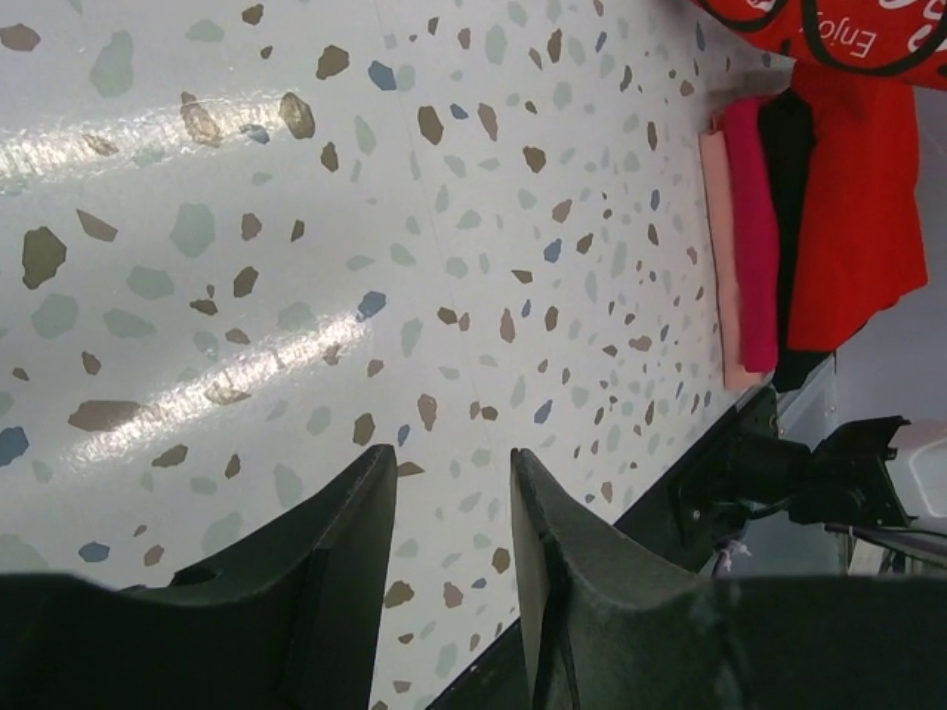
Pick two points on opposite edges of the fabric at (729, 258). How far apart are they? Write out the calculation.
Real size ≈ 23.4 cm
Endpoints: (717, 132), (743, 389)
Apparent size = √((743 - 717)² + (389 - 132)²) = 258 px
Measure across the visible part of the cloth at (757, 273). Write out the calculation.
Real size ≈ 22.1 cm
Endpoints: (744, 100), (765, 371)
Apparent size = √((765 - 744)² + (371 - 100)²) = 272 px
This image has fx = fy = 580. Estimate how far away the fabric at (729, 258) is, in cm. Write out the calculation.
Depth = focal length · real size / apparent size = 580 · 23.4 / 258 = 52.6 cm
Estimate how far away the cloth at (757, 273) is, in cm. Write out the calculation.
Depth = focal length · real size / apparent size = 580 · 22.1 / 272 = 47.1 cm
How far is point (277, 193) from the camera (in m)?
0.242
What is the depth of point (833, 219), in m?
0.429
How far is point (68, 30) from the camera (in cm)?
18.9
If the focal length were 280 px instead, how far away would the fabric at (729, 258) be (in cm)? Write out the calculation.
Depth = focal length · real size / apparent size = 280 · 23.4 / 258 = 25.4 cm
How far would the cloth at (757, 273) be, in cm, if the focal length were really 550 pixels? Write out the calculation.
Depth = focal length · real size / apparent size = 550 · 22.1 / 272 = 44.7 cm
